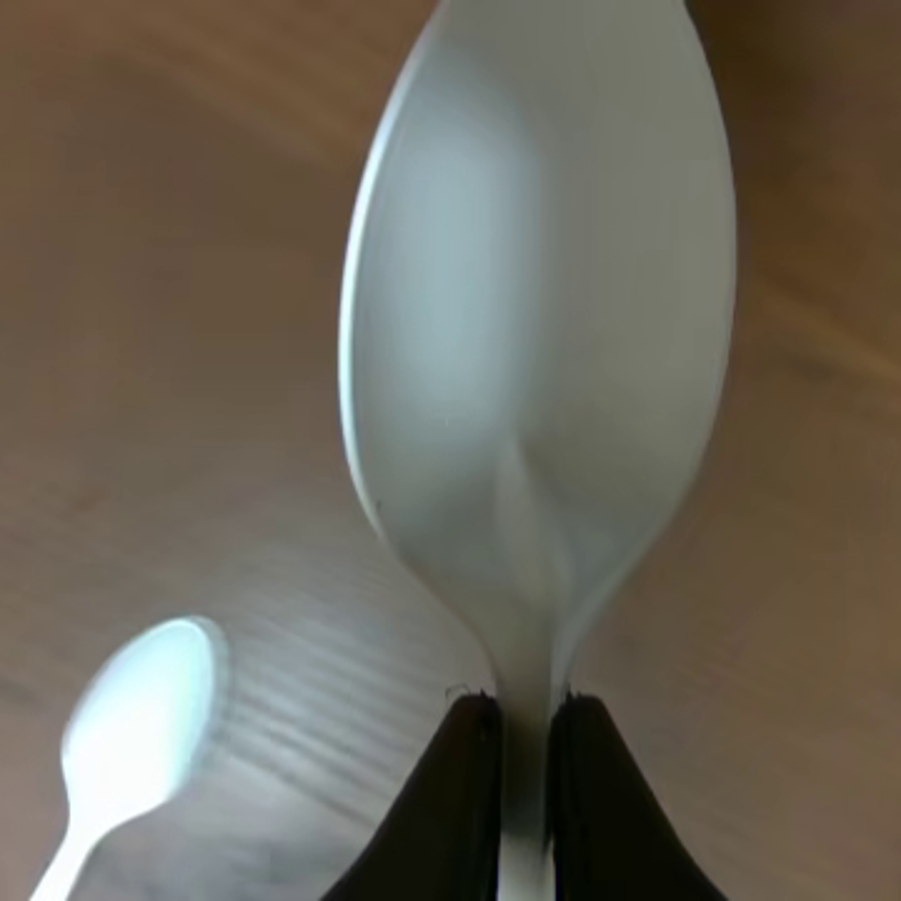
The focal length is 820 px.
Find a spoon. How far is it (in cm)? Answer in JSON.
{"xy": [151, 699], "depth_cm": 24.3}
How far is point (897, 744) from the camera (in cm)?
26.1
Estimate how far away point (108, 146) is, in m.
0.241
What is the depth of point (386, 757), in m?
0.249
